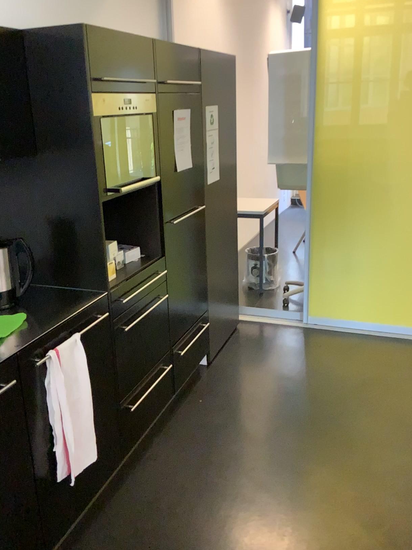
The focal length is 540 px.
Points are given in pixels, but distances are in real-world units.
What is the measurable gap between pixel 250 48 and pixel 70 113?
274 centimetres

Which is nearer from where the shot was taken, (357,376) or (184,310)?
(184,310)

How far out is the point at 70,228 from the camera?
83.1 inches

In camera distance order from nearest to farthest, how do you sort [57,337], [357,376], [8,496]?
[8,496] → [57,337] → [357,376]

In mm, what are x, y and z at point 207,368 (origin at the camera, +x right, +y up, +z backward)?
(9, -582, -3371)

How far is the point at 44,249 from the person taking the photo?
2.18m

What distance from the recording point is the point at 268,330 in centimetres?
392

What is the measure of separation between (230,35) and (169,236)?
2435 mm

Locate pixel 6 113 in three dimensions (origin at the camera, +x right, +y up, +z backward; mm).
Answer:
(-723, 583, -1927)

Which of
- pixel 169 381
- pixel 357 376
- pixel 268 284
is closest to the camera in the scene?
pixel 169 381

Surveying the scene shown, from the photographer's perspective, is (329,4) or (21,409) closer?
(21,409)

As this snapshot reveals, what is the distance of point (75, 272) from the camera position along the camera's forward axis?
215 centimetres

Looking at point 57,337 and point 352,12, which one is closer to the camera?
point 57,337

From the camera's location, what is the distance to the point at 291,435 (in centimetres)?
271

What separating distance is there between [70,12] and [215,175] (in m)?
1.18

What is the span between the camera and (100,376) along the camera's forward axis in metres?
2.09

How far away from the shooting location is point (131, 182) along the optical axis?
7.67 feet

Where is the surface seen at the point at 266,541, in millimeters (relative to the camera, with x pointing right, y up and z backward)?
(226, -1006, -2067)

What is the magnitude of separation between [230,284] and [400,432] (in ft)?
4.99

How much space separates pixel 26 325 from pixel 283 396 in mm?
1670

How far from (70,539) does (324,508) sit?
101 cm

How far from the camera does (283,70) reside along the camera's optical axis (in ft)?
13.1

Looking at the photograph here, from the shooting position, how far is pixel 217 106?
124 inches
